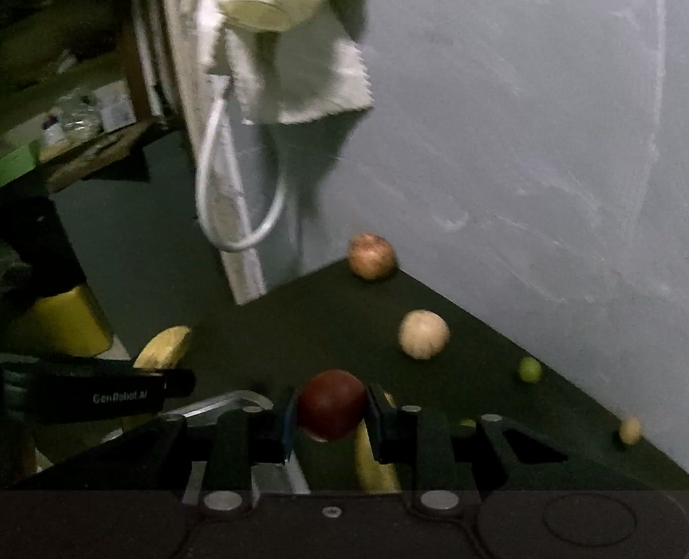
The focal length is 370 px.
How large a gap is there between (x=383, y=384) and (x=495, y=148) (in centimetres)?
26.5

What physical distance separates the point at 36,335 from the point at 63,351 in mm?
163

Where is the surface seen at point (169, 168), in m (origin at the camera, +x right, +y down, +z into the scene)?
(-0.490, -0.323, 0.930)

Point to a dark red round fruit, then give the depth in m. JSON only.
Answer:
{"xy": [331, 405], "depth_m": 0.128}

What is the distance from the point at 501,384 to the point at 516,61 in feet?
1.045

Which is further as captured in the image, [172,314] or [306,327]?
[172,314]

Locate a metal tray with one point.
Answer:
(224, 402)

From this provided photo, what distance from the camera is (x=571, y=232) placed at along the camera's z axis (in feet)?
0.964

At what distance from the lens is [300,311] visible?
47.1 cm

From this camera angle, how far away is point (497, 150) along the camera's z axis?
1.068ft

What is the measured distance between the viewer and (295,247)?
2.638 feet

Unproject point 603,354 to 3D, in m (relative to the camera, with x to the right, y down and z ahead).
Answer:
(0.263, 0.070, 0.299)

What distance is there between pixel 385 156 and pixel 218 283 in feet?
2.907

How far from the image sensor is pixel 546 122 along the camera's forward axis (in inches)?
10.54

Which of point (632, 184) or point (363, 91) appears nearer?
point (632, 184)

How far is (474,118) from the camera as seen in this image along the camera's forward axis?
1.077 ft

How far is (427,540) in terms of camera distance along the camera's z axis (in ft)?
0.142

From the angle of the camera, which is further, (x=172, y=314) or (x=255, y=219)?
(x=172, y=314)

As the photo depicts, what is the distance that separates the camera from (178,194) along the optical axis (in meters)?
0.979
